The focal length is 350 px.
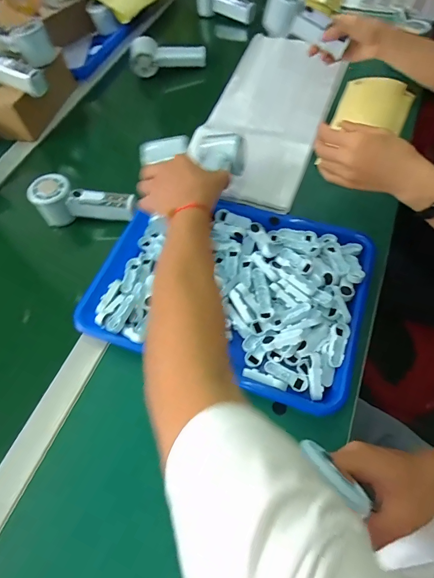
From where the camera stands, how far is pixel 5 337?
57.5cm

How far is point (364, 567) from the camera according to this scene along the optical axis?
13.5 centimetres

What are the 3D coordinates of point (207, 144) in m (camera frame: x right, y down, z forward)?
(-0.013, -0.205, 0.501)

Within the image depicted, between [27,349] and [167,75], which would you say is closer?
[27,349]

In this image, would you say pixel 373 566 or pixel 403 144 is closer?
pixel 373 566

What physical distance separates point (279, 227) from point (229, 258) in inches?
3.40

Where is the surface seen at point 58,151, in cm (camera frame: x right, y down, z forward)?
(-34.2, -29.6, 76.2)

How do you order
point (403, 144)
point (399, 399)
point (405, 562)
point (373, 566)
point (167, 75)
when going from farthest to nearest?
point (399, 399) > point (167, 75) > point (403, 144) > point (405, 562) > point (373, 566)

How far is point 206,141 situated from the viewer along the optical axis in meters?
0.504

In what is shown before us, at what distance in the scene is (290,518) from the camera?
0.143 m

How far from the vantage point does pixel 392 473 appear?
0.945ft

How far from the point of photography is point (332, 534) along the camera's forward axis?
142mm

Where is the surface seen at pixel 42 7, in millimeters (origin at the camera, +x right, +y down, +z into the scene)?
(-374, -602, 756)

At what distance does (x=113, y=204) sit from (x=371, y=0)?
863 millimetres

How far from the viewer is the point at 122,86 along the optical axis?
0.973 metres

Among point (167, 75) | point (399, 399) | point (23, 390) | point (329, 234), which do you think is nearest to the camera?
point (329, 234)

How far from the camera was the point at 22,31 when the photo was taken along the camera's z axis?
23.78 inches

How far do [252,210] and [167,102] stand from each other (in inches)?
27.42

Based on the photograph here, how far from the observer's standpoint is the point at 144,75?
0.729 metres

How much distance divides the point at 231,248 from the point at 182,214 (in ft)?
0.535

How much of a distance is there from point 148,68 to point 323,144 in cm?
47.0

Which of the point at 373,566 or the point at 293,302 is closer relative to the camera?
the point at 373,566

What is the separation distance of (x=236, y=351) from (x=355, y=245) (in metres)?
0.212
